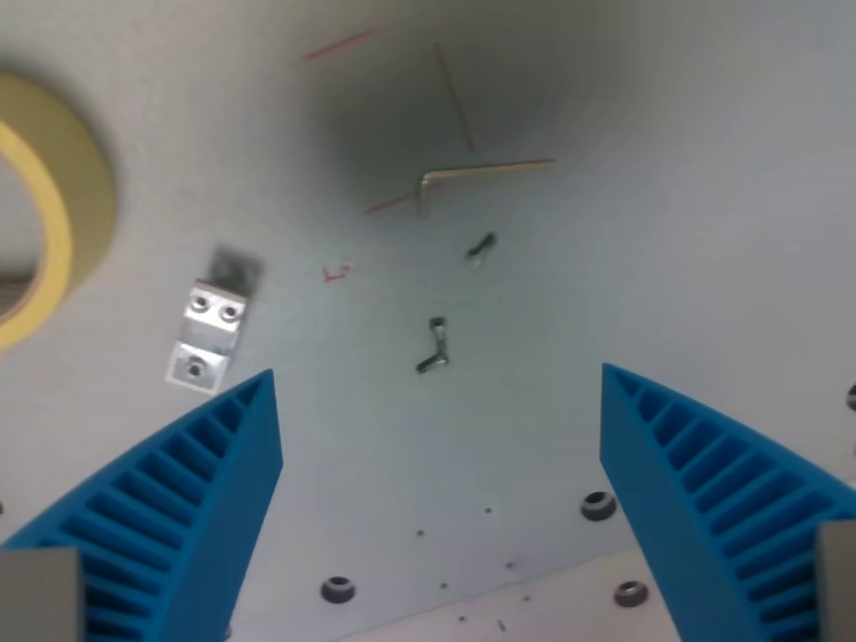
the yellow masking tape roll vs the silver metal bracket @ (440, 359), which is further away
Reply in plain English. The silver metal bracket lies farther out.
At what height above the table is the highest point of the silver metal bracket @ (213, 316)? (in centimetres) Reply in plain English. Its top is 3.1 centimetres up.
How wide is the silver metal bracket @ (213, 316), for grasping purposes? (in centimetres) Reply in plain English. Somewhere near 2.3 centimetres.
